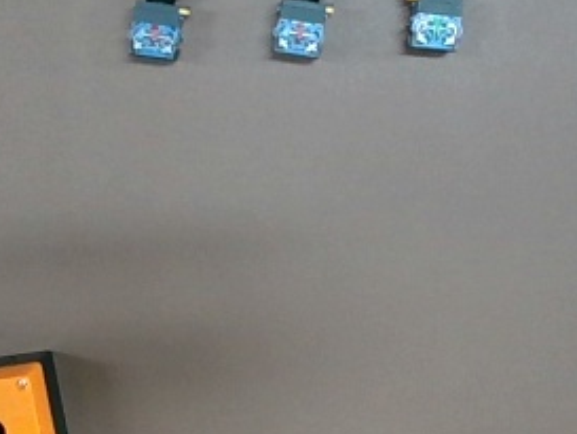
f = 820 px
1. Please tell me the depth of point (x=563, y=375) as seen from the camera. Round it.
65 centimeters
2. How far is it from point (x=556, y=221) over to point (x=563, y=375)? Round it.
12 centimeters
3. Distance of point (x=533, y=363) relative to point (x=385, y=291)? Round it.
13 centimeters
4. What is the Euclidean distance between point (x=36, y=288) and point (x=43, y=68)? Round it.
17 centimeters
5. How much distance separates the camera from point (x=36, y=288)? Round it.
64 centimeters
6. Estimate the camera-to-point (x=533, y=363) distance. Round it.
65 centimeters
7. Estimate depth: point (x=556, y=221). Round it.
63 centimeters
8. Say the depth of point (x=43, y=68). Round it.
61 centimeters
